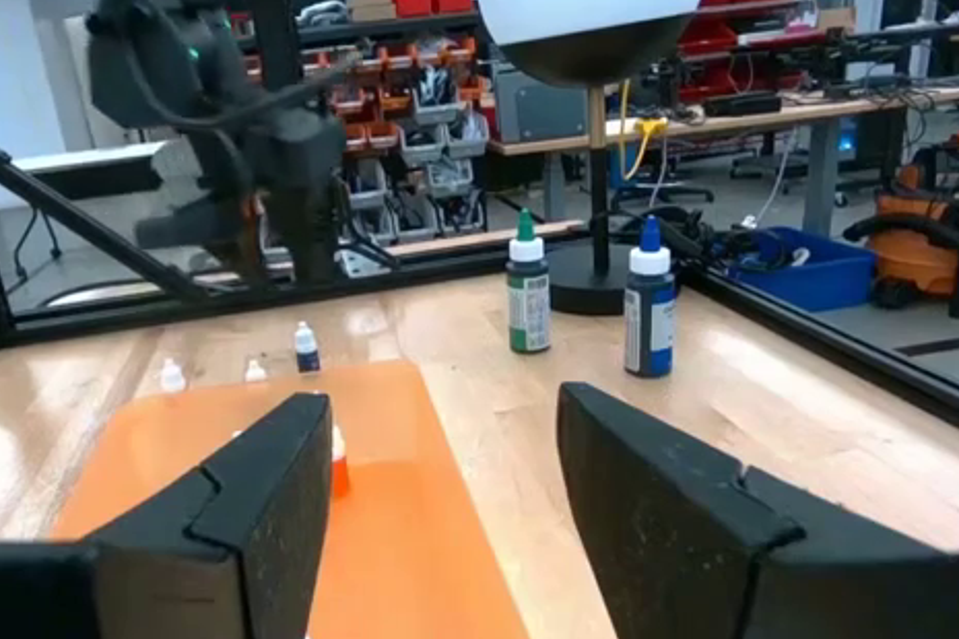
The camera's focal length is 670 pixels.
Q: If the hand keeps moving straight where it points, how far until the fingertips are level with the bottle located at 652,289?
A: Approx. 353 millimetres
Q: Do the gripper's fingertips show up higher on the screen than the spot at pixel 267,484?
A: Yes
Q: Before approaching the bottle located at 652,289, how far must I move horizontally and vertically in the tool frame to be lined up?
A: Right by 183 millimetres, down by 111 millimetres
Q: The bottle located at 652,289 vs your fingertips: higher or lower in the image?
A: Higher
